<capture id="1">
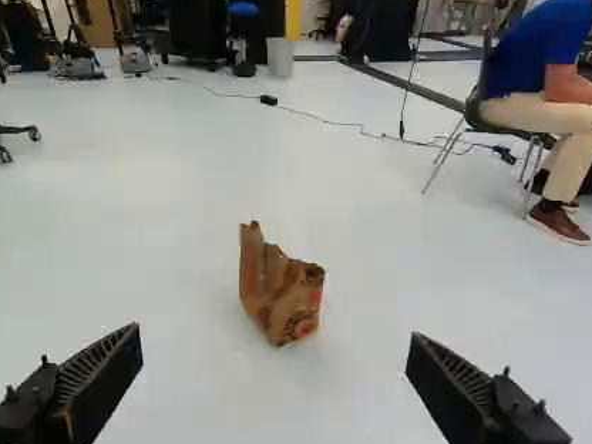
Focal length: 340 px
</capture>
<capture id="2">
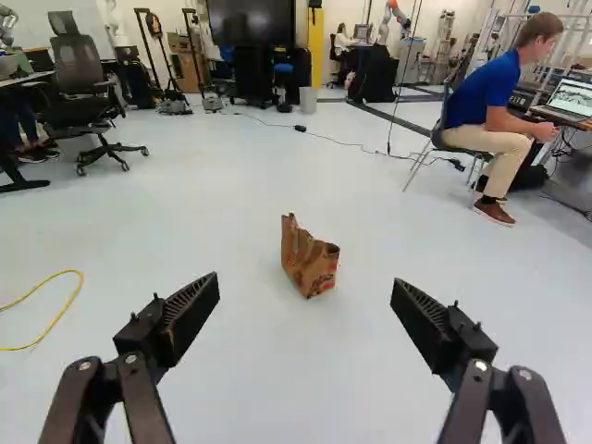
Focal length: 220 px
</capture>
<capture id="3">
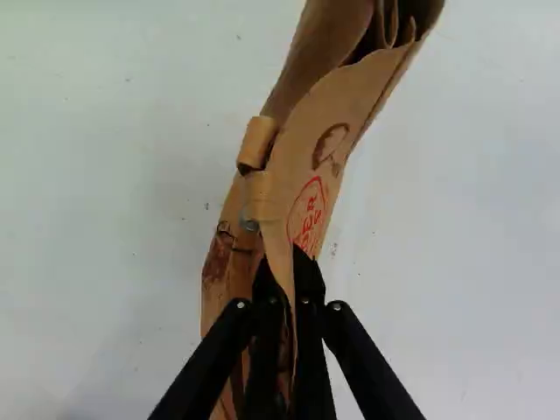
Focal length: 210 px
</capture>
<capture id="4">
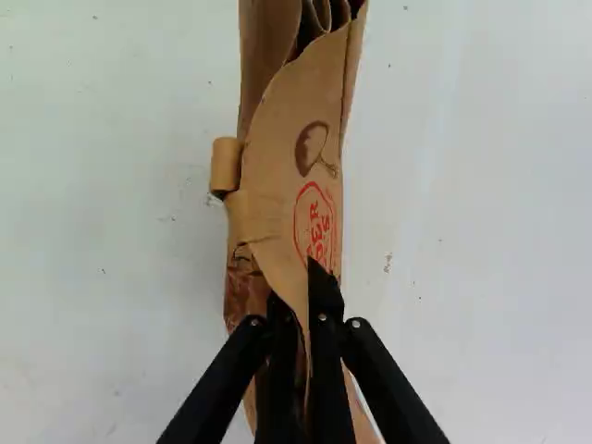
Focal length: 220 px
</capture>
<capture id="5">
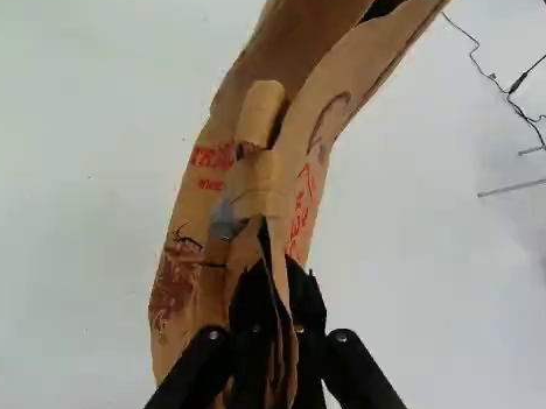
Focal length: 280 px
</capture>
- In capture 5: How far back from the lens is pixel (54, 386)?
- roughly 63 cm
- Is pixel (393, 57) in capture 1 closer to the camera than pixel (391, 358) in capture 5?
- no
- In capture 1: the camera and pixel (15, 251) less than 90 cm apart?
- no
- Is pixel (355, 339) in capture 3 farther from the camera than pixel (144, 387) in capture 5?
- no
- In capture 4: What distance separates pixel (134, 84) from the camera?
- roughly 36 cm
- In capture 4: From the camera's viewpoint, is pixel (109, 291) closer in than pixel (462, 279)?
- yes
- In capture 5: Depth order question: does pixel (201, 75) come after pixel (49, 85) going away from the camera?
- yes
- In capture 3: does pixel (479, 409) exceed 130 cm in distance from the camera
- no
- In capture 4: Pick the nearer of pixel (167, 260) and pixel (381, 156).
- pixel (167, 260)
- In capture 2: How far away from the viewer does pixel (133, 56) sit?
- roughly 354 cm
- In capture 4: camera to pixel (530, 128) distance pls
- roughly 51 cm
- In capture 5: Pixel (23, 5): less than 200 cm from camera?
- yes
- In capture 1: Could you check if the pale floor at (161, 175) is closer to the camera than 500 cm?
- yes
